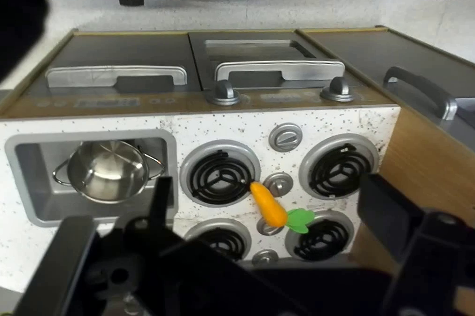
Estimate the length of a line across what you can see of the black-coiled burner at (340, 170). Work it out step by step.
Actual size ~ 9.3 cm
Edge pixels: (319, 193), (358, 152)
Size in the image = sqrt((358 - 319)**2 + (193 - 152)**2) = 57 px
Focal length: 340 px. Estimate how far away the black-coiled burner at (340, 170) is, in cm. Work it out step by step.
Depth = focal length * actual size / size in the image = 340 * 9.3 / 57 = 55.5 cm
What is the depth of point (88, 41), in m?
0.835
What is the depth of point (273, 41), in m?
0.869
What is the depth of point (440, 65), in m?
0.700
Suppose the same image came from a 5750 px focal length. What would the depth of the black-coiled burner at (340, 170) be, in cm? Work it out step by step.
Depth = focal length * actual size / size in the image = 5750 * 9.3 / 57 = 938.2 cm
